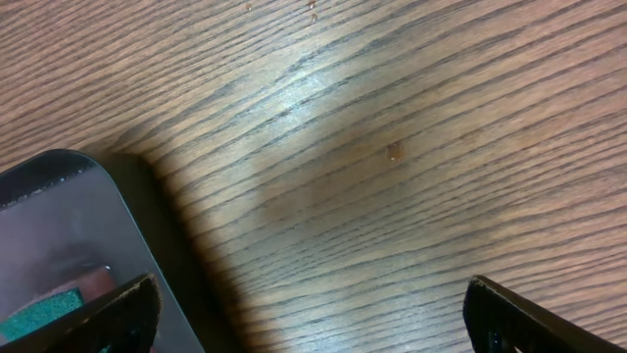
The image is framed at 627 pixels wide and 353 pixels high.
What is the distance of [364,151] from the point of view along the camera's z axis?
6.81 inches

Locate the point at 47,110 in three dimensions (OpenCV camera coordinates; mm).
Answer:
(-151, -37, 180)

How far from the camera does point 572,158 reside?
166mm

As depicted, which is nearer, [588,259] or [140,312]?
[140,312]

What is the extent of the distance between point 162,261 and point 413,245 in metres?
0.13

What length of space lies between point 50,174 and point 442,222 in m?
0.22

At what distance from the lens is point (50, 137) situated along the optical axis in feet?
0.60

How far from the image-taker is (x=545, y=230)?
0.574 feet

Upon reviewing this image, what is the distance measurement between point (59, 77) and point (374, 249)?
0.665ft

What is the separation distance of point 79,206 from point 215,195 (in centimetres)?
8.3

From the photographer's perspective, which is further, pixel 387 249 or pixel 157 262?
pixel 387 249

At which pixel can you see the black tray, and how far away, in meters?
(49, 225), 0.192 meters

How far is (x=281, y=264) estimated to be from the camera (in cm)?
19.0

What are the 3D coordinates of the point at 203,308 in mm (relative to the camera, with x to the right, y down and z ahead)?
(-59, 73, 174)

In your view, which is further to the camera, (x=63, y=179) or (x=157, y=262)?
(x=63, y=179)

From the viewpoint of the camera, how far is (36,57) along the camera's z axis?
174 mm

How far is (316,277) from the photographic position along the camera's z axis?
0.19 metres

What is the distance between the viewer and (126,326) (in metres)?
0.08
